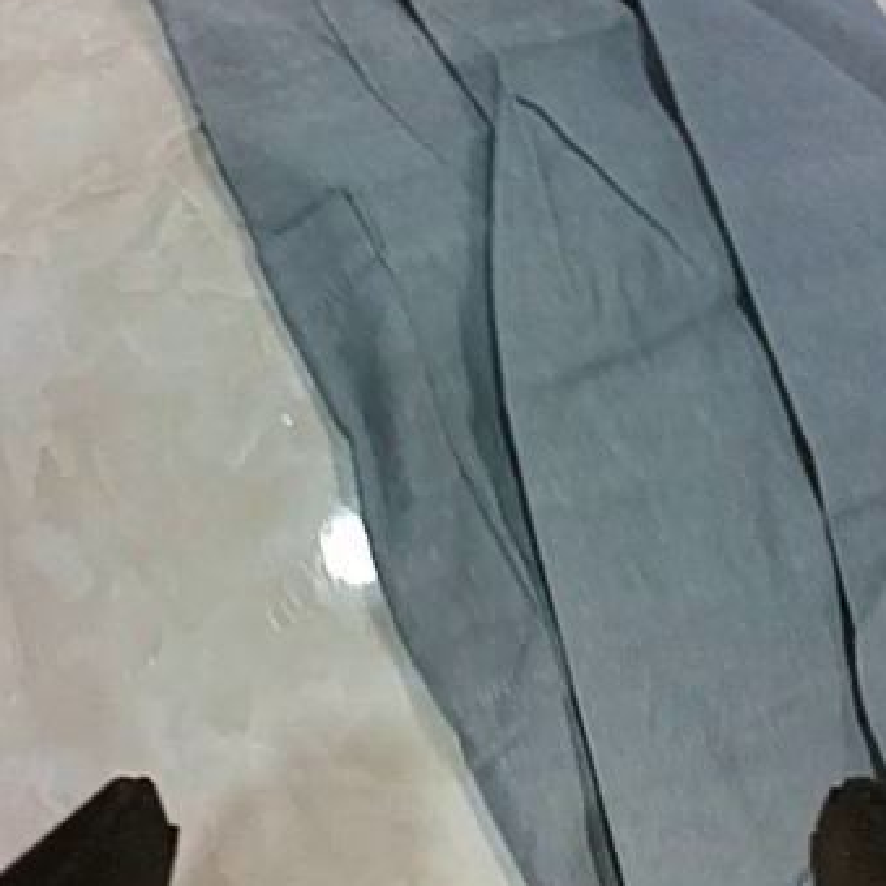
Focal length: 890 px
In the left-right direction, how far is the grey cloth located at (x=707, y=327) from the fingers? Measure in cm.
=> Approximately 5.9 centimetres to the right.
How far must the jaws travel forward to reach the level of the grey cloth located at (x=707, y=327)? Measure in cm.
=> Close to 16.0 centimetres.
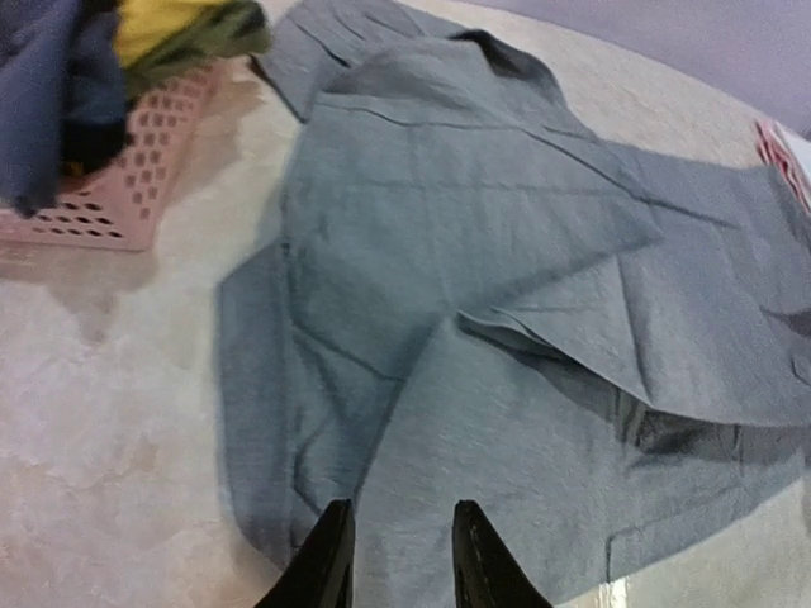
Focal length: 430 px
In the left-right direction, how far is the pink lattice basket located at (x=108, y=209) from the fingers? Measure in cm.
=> Approximately 15.1 centimetres to the left.
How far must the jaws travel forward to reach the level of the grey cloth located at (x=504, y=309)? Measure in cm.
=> Close to 13.5 centimetres.
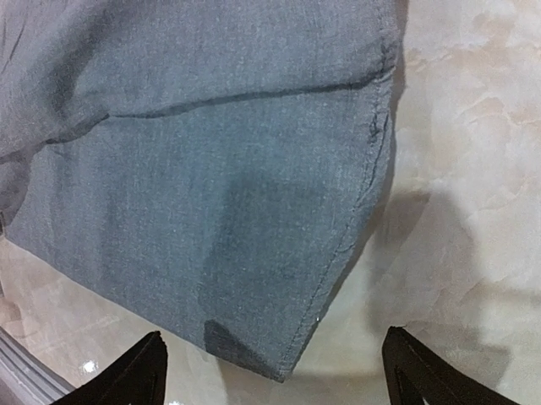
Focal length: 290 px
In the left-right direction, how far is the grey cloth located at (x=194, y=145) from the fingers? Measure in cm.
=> Approximately 3.4 centimetres to the left.
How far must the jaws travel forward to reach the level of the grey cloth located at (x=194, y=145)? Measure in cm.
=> Close to 5.6 centimetres.
